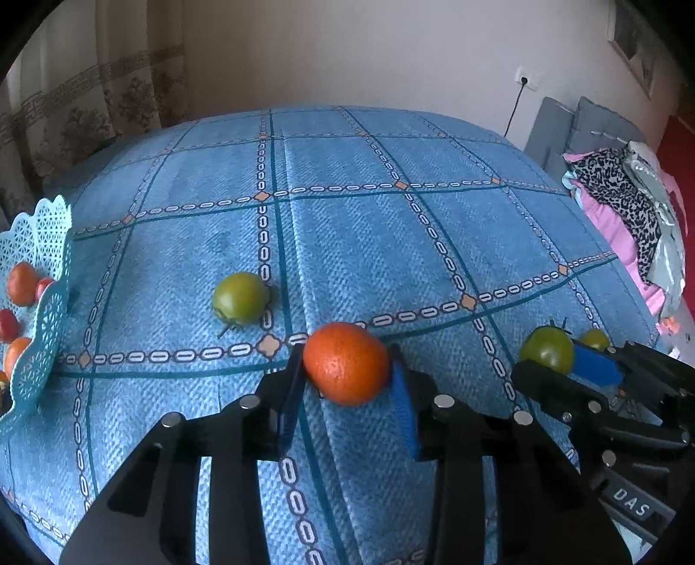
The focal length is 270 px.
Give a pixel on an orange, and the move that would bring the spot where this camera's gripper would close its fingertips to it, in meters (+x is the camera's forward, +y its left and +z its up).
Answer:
(345, 363), offset (-0.033, 0.000, 0.006)

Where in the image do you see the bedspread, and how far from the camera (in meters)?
[369,244], 0.186 meters

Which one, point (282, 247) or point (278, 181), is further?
point (278, 181)

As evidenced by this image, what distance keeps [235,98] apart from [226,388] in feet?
3.533

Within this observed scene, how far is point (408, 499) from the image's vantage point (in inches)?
3.63

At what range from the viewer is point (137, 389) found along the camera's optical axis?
4.04 inches

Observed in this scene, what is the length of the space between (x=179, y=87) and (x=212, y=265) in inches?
39.04

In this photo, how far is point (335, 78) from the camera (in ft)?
2.657

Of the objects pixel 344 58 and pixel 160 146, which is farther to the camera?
pixel 344 58

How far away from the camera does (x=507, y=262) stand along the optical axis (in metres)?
0.190

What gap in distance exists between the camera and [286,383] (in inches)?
3.61

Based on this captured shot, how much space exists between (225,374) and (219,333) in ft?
0.079

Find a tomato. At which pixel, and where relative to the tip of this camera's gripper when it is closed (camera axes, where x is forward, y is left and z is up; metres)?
(240, 298), offset (-0.005, 0.052, 0.029)

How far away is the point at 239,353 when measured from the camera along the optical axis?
0.424 ft

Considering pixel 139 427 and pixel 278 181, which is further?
pixel 278 181

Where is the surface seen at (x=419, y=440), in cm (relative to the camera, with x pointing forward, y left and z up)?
(6.8, -2.2, -4.6)

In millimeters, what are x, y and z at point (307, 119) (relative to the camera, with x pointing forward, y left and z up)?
(334, 56, 241)

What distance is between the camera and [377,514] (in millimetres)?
87

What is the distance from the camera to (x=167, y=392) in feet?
0.352

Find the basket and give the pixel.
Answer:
[41, 304]

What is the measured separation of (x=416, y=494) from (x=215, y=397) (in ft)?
0.353
